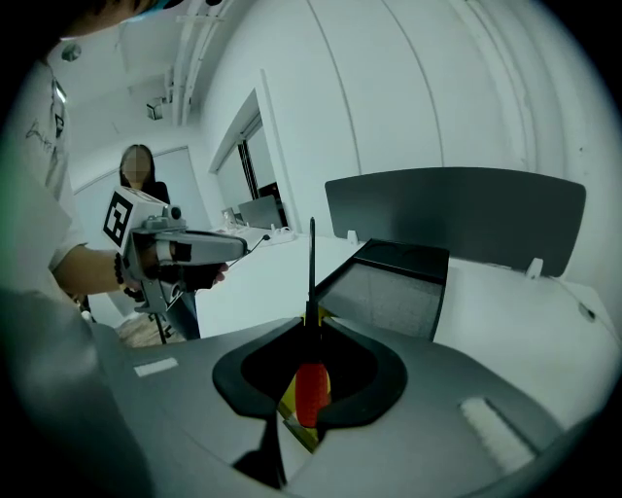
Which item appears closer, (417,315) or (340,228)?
(417,315)

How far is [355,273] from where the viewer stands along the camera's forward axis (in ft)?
0.99

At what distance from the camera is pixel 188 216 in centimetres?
210.8

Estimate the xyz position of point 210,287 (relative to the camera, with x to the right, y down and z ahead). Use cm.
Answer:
(-15.2, 6.2, 18.7)

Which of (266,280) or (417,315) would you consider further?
(266,280)

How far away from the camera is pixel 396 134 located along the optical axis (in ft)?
1.26

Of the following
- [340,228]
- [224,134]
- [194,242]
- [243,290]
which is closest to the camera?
[194,242]

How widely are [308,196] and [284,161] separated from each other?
0.904ft

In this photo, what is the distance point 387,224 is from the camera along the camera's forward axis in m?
0.44

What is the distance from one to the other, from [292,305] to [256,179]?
151.7 cm

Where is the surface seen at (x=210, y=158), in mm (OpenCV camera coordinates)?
(-1642, -1409, 1863)

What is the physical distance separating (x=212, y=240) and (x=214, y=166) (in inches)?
107.20

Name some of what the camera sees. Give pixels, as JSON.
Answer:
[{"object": "person", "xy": [140, 176]}]

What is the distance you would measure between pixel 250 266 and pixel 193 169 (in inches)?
107.19

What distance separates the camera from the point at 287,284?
0.42 meters

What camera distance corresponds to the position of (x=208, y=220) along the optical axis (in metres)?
2.36

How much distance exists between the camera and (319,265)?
485 mm

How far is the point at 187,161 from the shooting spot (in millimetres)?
1887
